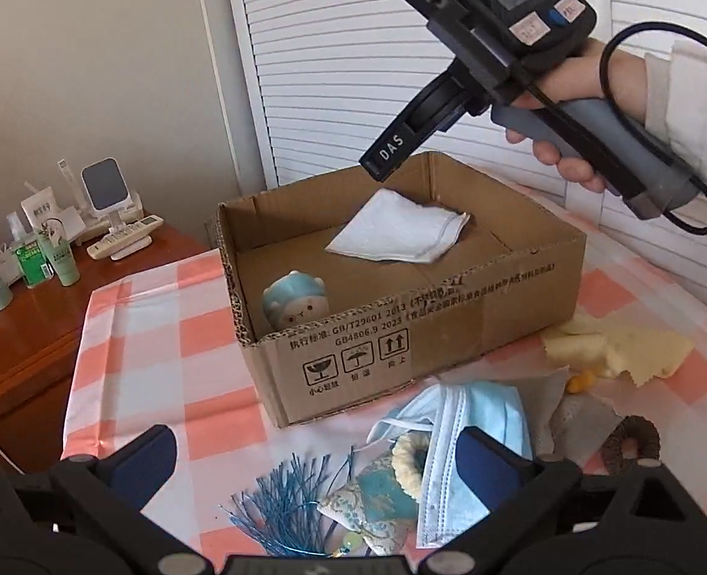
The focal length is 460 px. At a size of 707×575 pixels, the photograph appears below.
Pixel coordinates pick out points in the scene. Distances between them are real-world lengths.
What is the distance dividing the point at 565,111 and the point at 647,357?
18.0cm

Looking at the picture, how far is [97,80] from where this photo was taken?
0.754m

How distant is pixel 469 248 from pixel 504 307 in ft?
0.406

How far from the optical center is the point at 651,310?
339 millimetres

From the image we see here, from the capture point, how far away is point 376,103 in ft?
2.418

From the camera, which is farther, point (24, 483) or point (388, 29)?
point (388, 29)

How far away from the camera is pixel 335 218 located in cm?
49.7

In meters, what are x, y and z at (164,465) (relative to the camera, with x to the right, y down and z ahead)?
(-0.056, 0.052, 0.120)

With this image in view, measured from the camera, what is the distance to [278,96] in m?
0.920

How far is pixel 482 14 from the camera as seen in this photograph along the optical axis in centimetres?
16.8

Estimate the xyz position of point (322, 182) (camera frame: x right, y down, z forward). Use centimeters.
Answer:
(-3.1, -11.1, 47.3)

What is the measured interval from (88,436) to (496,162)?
23.72 inches

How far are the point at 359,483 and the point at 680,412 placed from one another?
0.758 feet

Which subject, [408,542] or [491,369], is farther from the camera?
[491,369]

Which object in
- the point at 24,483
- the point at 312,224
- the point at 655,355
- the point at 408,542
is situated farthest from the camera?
the point at 312,224

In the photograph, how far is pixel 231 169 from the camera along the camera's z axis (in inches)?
41.58

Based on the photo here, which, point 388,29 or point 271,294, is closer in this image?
point 271,294

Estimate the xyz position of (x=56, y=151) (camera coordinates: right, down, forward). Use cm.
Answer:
(-58.4, -28.5, 74.6)

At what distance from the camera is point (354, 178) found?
0.483 metres

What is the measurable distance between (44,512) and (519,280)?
0.289 m

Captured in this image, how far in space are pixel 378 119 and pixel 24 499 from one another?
30.31 inches

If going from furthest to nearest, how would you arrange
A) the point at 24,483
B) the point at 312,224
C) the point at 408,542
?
the point at 312,224, the point at 408,542, the point at 24,483

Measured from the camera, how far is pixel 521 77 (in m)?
0.176
